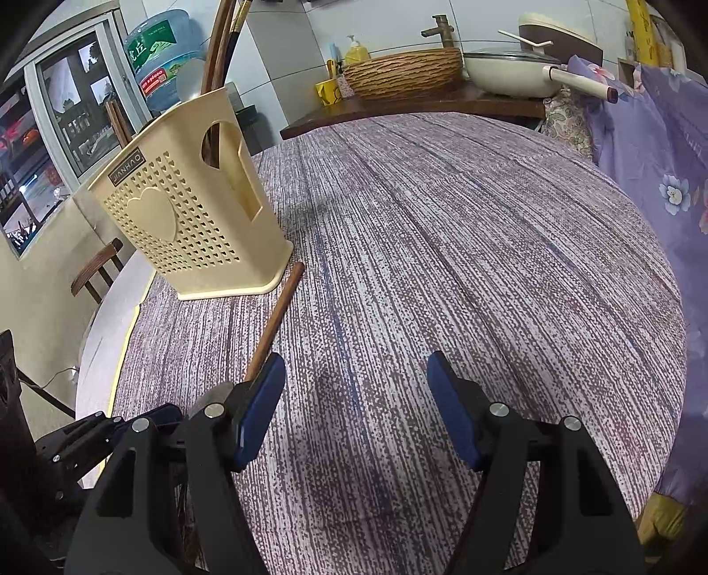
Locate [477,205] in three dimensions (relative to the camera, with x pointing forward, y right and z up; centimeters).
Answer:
(21.3, 10.7, 7.0)

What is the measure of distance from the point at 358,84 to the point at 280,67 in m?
0.328

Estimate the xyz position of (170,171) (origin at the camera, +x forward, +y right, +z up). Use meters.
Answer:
(0.128, -0.113, 0.070)

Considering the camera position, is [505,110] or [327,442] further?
[505,110]

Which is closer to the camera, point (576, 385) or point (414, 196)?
point (576, 385)

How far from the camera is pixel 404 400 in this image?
0.411ft

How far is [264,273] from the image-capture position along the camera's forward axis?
20.3 centimetres

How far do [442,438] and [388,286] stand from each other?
10.2cm

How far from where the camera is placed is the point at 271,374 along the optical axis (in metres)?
0.099

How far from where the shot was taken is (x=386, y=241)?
0.212m

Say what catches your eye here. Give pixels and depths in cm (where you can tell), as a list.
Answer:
- wooden chair (94, 267)
- water jug (159, 58)
- wicker basket (403, 71): 53.3 cm
- white pan (509, 73)

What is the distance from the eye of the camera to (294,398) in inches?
5.55

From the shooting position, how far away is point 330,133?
0.497 m

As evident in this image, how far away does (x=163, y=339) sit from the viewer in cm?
20.9

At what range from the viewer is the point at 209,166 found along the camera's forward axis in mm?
137

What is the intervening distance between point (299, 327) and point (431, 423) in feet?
0.336

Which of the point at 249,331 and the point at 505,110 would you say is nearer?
the point at 249,331

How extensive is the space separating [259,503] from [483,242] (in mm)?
219
